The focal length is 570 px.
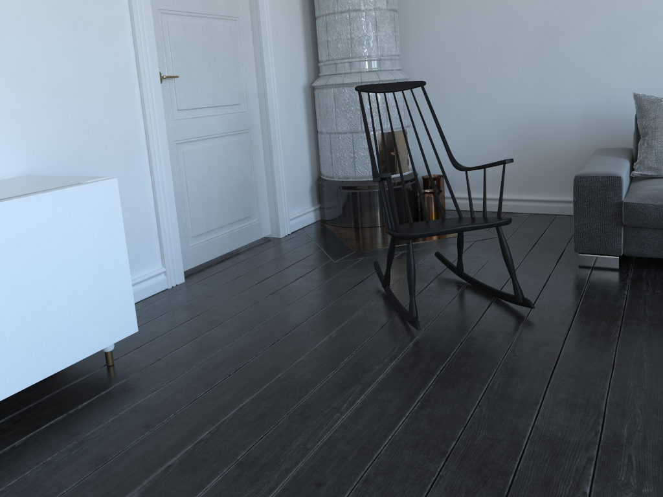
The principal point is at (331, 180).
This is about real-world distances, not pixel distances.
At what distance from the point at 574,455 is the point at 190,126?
8.33 ft

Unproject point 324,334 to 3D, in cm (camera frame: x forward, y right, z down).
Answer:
(236, -3, 64)

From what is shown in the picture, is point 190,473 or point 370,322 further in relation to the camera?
point 370,322

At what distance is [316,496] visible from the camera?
1422mm

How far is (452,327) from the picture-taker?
2331 millimetres

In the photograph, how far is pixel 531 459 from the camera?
150cm

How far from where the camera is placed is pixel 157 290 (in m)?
3.01

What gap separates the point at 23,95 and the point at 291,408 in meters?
1.69

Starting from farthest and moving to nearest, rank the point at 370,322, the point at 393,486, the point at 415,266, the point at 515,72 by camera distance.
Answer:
the point at 515,72 → the point at 415,266 → the point at 370,322 → the point at 393,486

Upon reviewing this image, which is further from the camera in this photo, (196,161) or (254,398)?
(196,161)

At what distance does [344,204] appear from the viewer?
4.08 m

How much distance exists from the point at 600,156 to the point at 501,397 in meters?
1.99

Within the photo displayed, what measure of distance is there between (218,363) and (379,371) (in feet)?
2.03

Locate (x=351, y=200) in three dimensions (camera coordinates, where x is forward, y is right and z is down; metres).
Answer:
(4.05, 0.14, 0.14)

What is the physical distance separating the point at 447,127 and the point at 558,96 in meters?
0.81

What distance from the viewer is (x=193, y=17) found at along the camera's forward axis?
3.32 m

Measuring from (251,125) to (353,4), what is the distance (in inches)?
42.6

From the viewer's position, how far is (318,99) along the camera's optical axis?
414cm

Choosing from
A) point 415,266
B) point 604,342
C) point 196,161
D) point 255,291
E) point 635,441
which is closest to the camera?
point 635,441

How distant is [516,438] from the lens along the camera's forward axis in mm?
1586

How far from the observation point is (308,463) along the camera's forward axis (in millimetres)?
1547

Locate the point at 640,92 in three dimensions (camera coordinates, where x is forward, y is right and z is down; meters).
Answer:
(3.64, 1.97, -0.56)
